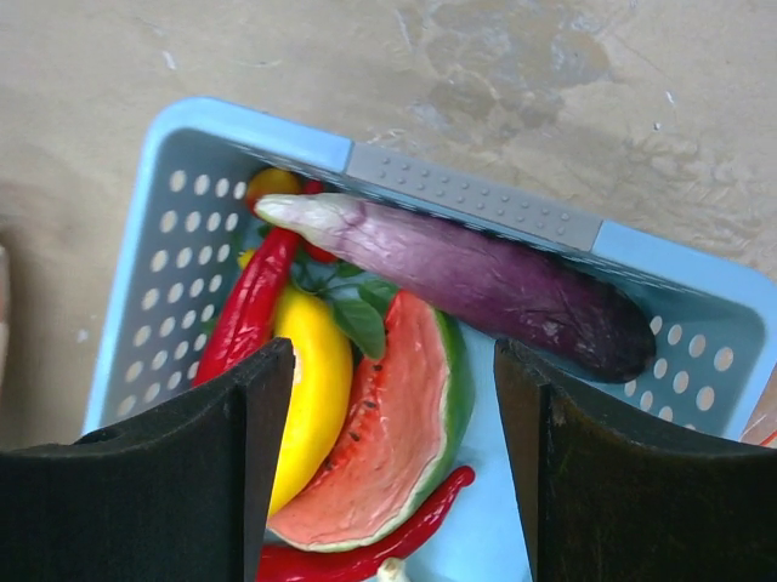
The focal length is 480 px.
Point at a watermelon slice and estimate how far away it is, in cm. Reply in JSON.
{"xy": [397, 443], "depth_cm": 21.0}
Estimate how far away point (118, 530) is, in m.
0.059
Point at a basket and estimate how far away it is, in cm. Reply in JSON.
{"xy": [708, 363], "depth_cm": 16.5}
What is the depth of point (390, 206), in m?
0.197
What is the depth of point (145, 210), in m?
0.155
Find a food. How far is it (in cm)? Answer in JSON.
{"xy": [505, 287], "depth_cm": 19.0}
